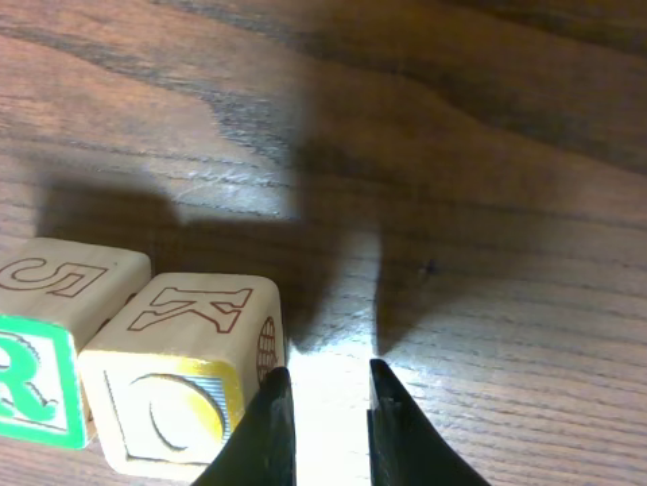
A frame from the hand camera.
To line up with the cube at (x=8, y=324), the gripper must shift left.
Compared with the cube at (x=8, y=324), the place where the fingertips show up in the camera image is lower.
